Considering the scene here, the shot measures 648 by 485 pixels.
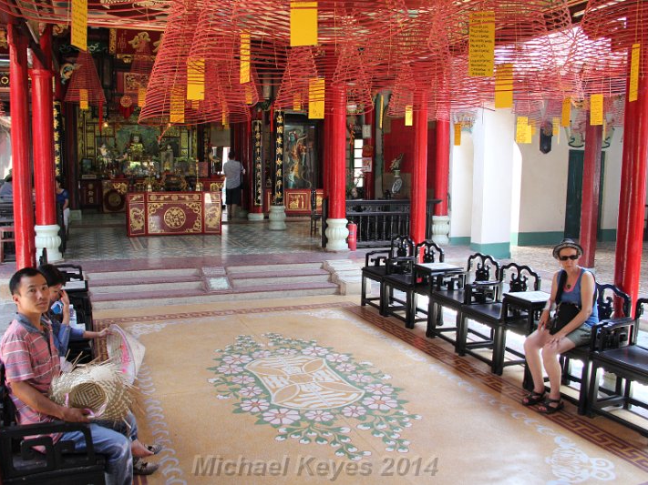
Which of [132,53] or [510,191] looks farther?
[132,53]

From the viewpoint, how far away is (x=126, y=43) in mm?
10868

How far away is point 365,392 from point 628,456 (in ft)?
5.19

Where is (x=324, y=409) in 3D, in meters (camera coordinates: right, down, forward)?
(0.00, 1.06, 3.71)

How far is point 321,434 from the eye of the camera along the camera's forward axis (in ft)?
11.1

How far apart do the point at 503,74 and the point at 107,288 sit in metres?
4.70

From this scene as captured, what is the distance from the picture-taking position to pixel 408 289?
18.3ft

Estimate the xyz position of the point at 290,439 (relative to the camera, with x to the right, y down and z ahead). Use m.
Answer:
(-0.19, 1.11, 3.31)

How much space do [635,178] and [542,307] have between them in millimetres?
1254

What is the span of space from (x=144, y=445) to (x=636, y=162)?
3902 millimetres

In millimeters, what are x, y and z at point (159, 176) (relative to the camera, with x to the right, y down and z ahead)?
(-3985, -1594, 14198)

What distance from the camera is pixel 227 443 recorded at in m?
3.25

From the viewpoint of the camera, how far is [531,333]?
13.3 feet

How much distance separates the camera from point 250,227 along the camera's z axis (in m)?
11.8

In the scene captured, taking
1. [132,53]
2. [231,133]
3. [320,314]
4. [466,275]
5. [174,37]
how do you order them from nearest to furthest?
[174,37], [466,275], [320,314], [132,53], [231,133]

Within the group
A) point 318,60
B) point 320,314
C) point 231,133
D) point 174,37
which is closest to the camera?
point 174,37

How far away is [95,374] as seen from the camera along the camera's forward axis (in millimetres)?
2385

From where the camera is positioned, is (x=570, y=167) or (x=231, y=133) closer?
(x=570, y=167)

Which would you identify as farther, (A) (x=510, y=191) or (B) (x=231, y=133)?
(B) (x=231, y=133)

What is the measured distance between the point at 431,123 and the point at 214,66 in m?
5.79

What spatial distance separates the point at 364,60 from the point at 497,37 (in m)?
1.21

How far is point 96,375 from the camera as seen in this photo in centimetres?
238

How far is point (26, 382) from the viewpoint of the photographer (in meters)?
2.36
